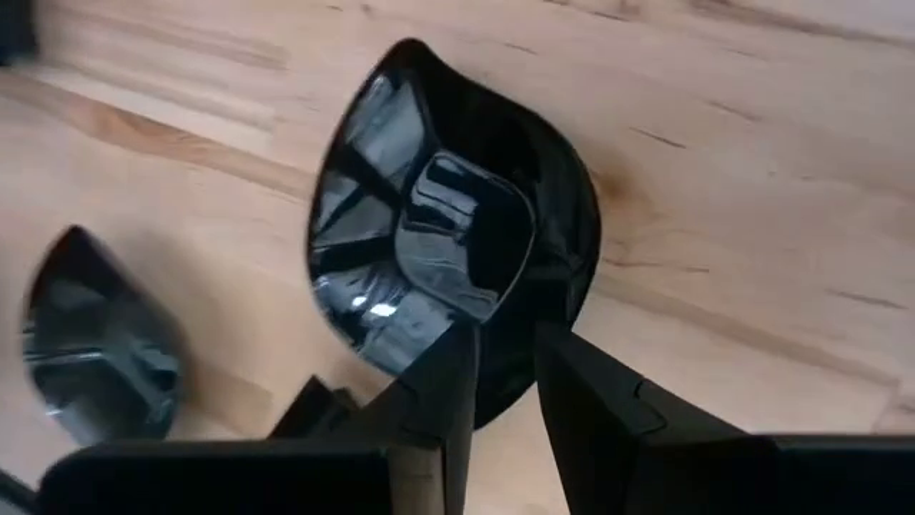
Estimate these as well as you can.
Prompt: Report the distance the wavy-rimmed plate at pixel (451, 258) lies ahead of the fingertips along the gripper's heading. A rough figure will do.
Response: 2 centimetres along the approach axis.

